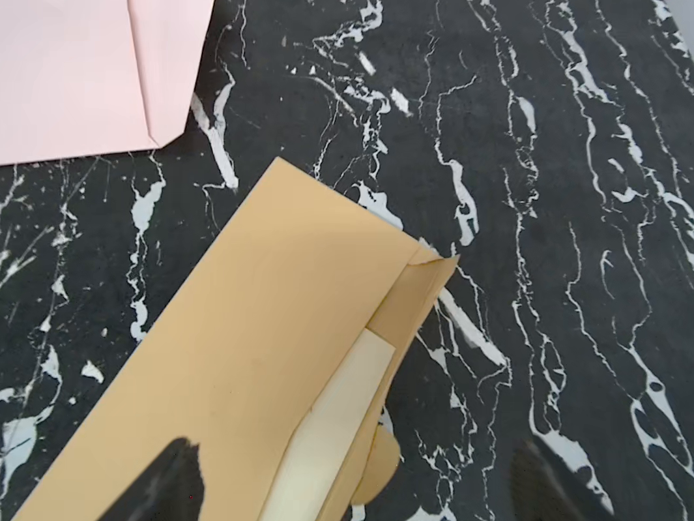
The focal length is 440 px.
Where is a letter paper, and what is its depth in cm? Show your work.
Pixel: (326, 442)
Edge pixels: (285, 455), (336, 479)
Size in pixels = √((336 − 285)² + (479 − 455)²) = 56 px
Actual size ≈ 2.4 cm
Distance = focal length × actual size / size in pixels = 440 × 2.4 / 56 = 18.9 cm
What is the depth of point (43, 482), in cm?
18.1
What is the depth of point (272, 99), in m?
0.273
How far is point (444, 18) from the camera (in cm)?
32.1
